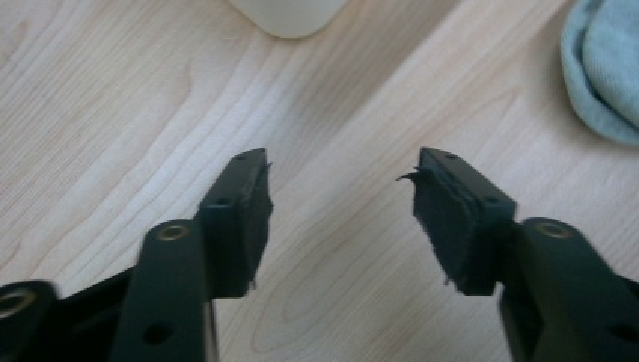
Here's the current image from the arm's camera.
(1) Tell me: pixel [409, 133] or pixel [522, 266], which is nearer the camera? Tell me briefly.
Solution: Checking pixel [409, 133] against pixel [522, 266], the one with less depth is pixel [522, 266].
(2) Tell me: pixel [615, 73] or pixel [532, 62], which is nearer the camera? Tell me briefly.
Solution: Checking pixel [615, 73] against pixel [532, 62], the one with less depth is pixel [615, 73].
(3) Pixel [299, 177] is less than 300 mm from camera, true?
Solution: yes
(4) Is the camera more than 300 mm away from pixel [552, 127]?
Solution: no
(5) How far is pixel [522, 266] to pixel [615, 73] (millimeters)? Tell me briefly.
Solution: Measured point to point, pixel [522, 266] and pixel [615, 73] are 109 mm apart.
